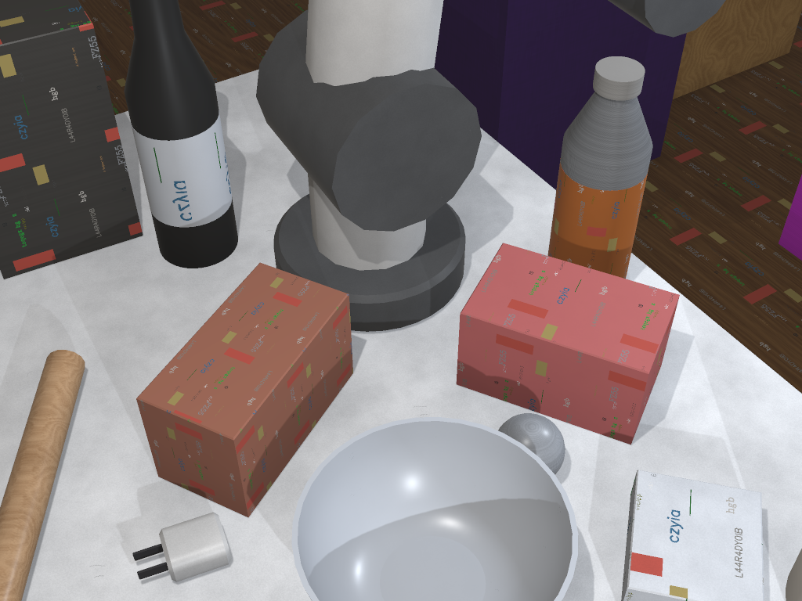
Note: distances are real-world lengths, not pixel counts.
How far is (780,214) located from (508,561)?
163.0cm

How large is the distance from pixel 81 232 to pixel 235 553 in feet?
0.974

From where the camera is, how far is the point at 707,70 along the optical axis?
230.2cm

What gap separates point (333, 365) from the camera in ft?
2.097

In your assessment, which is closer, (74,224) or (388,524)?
(388,524)

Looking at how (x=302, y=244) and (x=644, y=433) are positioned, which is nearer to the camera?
(x=644, y=433)

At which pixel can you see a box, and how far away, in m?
[565, 340], 0.604 m

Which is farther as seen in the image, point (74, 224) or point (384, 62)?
point (74, 224)

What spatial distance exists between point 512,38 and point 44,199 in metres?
1.131

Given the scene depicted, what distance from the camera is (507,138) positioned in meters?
1.839

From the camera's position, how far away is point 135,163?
0.847 meters

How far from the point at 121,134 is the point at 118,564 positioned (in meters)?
0.432

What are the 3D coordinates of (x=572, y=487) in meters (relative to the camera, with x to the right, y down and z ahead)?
(0.104, 0.113, 0.610)

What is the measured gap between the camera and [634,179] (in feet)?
2.121

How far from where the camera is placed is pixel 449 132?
62.5 cm

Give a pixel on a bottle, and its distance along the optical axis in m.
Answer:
(603, 172), 0.638 m

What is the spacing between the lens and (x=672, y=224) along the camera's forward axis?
198.5 centimetres

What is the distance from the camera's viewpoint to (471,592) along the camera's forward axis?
1.821 ft

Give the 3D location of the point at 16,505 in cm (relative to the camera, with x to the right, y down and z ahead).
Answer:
(-21.7, 11.6, 57.2)
